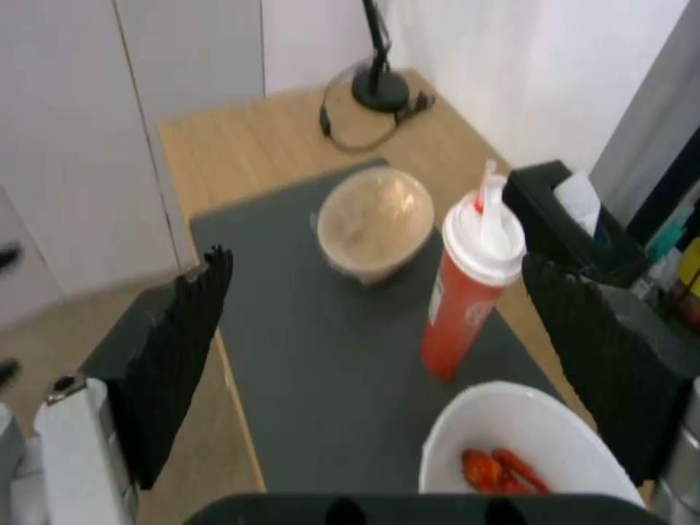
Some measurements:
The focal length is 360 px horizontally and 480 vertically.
(1) Please report the distance between the lens and the point at x=310, y=66. Report lengths in millimetres. Reply in plain English.
Solution: 1223 mm or so.
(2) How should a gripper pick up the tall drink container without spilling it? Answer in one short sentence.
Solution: Grip it gently around the sides of its body and keep it upright.
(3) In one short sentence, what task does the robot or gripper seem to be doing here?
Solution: It seems to be clearing or arranging items on a table, with its jaws open and empty.
(4) i need the depth for the cup at pixel x=467, y=302
Report lengths in millimetres. Reply in plain English.
Solution: That's 386 mm.
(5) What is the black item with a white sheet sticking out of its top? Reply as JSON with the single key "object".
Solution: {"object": "tissue box"}
